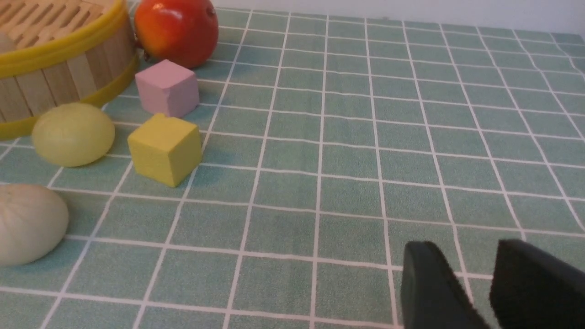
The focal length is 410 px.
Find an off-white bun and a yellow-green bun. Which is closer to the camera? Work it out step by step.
Off-white bun: pixel (27, 224), depth ≈ 23.3 cm
Yellow-green bun: pixel (73, 134), depth ≈ 29.1 cm
Compare the depths: 23.3 < 29.1
Answer: off-white bun
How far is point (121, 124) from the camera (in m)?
0.348
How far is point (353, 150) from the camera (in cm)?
34.3
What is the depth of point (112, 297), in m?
0.235
